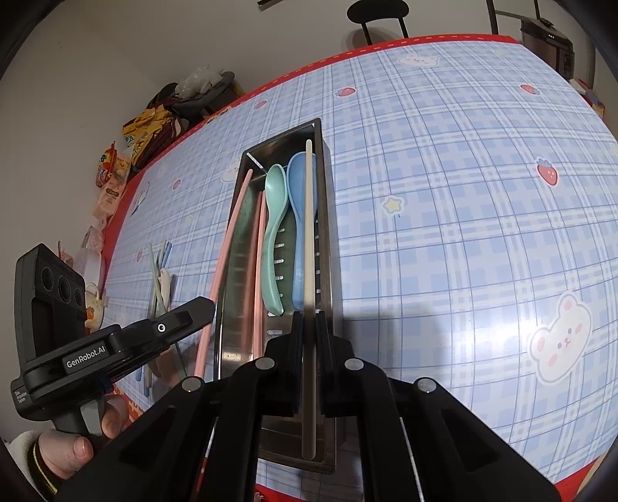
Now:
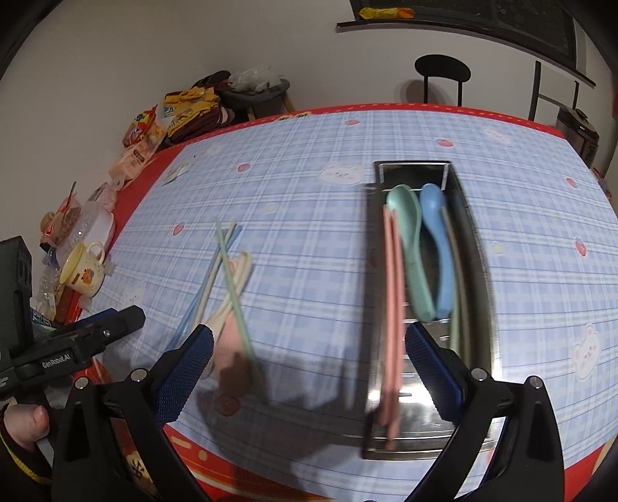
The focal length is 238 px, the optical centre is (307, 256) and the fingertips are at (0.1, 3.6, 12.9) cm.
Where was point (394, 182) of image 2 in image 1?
[273, 162]
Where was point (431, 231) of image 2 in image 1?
[294, 208]
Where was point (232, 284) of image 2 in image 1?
[160, 298]
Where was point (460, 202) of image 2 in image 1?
[318, 165]
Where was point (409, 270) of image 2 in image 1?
[263, 261]
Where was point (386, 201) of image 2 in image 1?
[264, 186]
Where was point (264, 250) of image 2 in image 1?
[182, 262]
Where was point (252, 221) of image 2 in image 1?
[177, 237]
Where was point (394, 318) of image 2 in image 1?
[249, 315]
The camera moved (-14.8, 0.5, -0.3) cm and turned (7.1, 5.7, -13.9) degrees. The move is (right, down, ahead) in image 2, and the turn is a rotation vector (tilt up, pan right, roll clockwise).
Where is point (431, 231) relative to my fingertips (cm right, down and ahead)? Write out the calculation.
Same point in image 1: (294, 208)
Lens distortion: too large to triangulate
Depth by eye: about 21.1 cm
Right of the camera: about 12.2 cm
Down from the camera: about -2.5 cm
From the fingertips = (right, down, depth) - fingertips = (12.2, -2.5, 21.1) - (0.1, 3.6, 12.9) = (12.1, -6.1, 8.2) cm
Between the fingers? no
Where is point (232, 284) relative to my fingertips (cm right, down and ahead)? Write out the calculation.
Same point in image 1: (160, 298)
Lens distortion: too large to triangulate
Depth by eye: about 23.9 cm
Right of the camera: about -7.9 cm
Down from the camera: about 2.9 cm
From the fingertips = (right, down, depth) - fingertips = (-7.9, 2.9, 23.9) - (0.1, 3.6, 12.9) = (-8.0, -0.7, 11.0) cm
Between the fingers? no
